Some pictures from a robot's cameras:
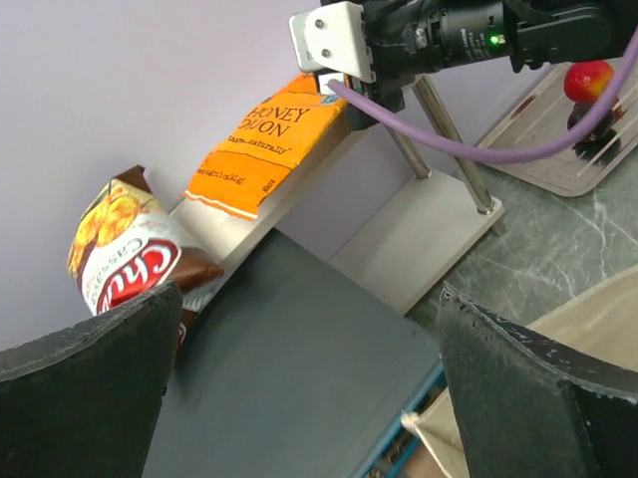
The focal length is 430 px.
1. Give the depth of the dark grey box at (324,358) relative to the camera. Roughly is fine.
about 0.36 meters
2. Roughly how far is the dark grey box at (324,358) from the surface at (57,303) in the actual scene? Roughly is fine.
about 0.47 meters
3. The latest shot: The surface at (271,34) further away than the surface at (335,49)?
yes
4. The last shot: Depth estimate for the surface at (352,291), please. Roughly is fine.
about 0.38 meters
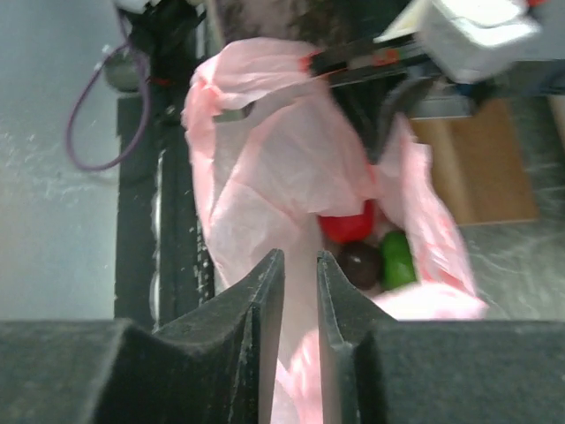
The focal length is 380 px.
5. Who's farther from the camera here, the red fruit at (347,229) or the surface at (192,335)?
the red fruit at (347,229)
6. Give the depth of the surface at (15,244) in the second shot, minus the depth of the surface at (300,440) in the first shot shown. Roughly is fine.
0.20 meters
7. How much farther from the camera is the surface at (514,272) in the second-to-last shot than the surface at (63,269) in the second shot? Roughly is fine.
0.14 meters
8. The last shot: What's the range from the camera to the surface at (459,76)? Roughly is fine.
about 0.19 meters
